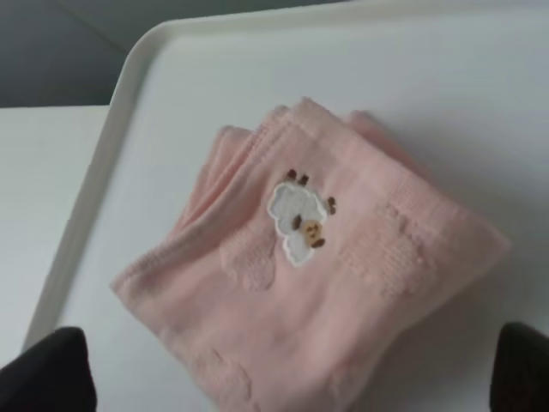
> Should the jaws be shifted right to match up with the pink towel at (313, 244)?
yes
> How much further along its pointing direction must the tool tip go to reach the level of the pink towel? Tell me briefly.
Approximately 8.5 centimeters.
